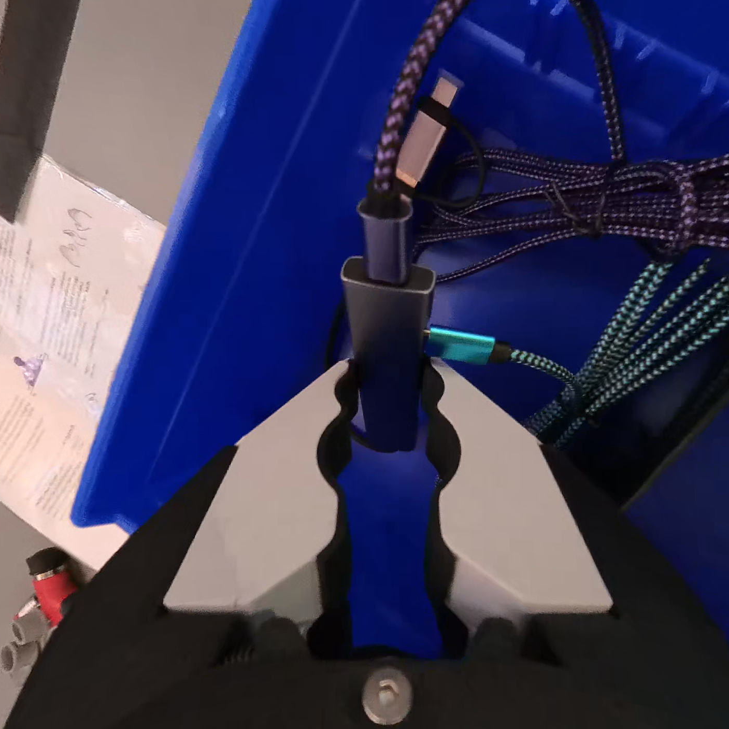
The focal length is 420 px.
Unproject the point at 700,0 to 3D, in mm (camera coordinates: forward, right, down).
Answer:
(85, 66, -70)

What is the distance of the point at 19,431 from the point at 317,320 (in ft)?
0.798

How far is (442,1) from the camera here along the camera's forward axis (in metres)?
0.082

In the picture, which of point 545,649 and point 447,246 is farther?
point 447,246

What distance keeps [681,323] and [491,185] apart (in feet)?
0.302

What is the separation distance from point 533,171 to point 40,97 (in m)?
0.281

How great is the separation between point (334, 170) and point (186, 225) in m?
0.057

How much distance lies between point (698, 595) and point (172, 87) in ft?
1.160

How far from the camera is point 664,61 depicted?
0.329ft

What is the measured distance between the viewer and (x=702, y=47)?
9.2 centimetres

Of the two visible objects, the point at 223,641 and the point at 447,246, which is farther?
the point at 447,246

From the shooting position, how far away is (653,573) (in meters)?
0.061

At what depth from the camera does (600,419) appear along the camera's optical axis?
144 mm

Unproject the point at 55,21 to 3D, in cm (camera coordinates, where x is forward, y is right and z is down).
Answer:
(25.4, -16.2, -17.9)

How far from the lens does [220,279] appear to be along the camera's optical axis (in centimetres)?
14.1

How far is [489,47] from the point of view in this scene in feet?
0.439

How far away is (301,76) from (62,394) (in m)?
0.264

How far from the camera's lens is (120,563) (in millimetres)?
68

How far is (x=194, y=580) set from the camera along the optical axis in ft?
0.212

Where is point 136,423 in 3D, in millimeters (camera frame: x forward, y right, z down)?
(147, -77, 21)
